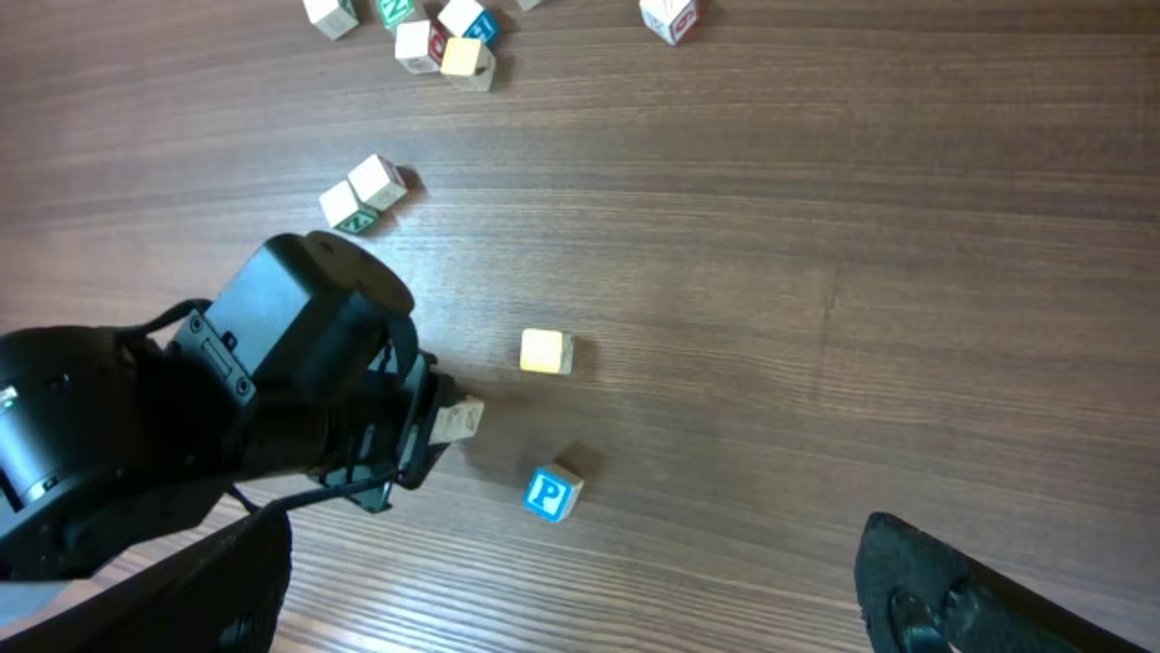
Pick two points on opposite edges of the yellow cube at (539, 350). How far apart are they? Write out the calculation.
Real size ≈ 3.6 cm
Endpoints: (522, 350), (571, 350)
Size in the image = 571 − 522 = 49 px
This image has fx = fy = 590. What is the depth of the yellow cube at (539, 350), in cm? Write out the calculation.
Distance = focal length × real size / size in the image = 590 × 3.6 / 49 = 43.3 cm
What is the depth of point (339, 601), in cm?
49.0
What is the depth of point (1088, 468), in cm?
34.9
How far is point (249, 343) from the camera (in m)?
0.238
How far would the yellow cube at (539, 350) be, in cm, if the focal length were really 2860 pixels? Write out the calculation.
Distance = focal length × real size / size in the image = 2860 × 3.6 / 49 = 210.1 cm
